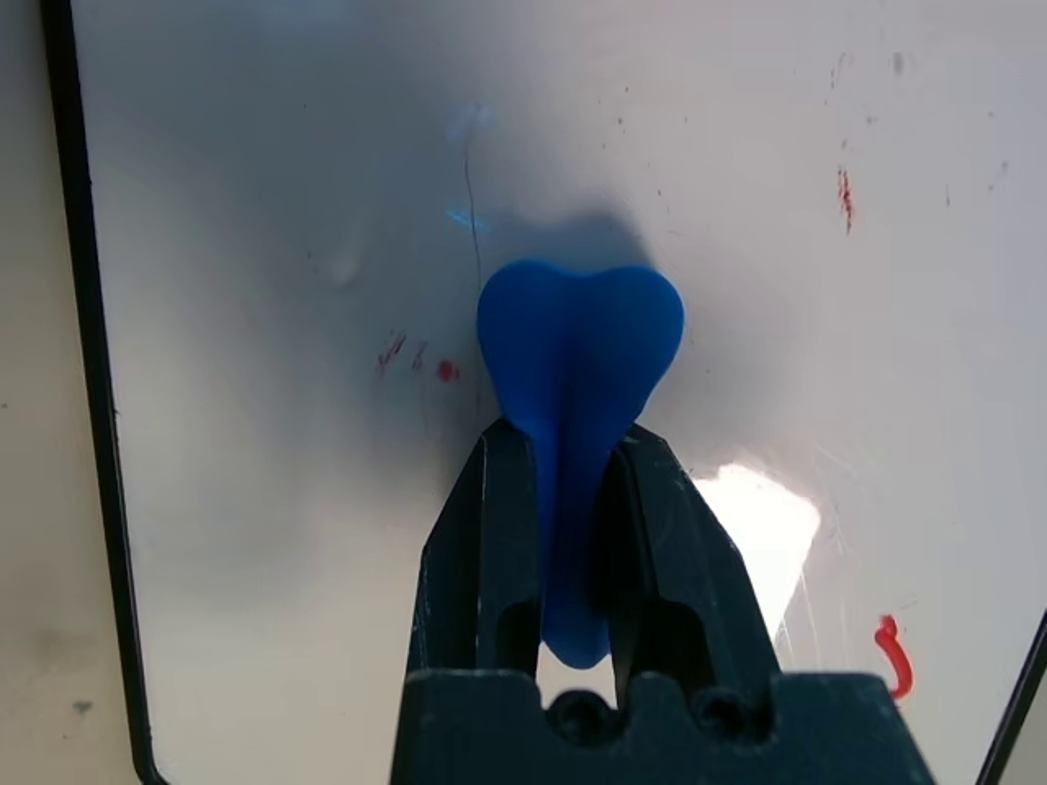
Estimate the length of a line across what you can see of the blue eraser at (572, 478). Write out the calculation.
Actual span ≈ 7.0 cm
Endpoints: (565, 661), (582, 272)
Span in pixels = √((582 − 565)² + (661 − 272)²) = 389 px
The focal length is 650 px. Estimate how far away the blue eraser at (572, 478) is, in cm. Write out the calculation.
Depth = focal length × actual span ÷ span in pixels = 650 × 7.0 ÷ 389 = 11.7 cm
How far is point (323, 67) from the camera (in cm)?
11.5
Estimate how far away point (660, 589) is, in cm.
8.2
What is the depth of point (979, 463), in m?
0.140
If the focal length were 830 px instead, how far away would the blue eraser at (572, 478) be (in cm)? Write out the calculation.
Depth = focal length × actual span ÷ span in pixels = 830 × 7.0 ÷ 389 = 14.9 cm
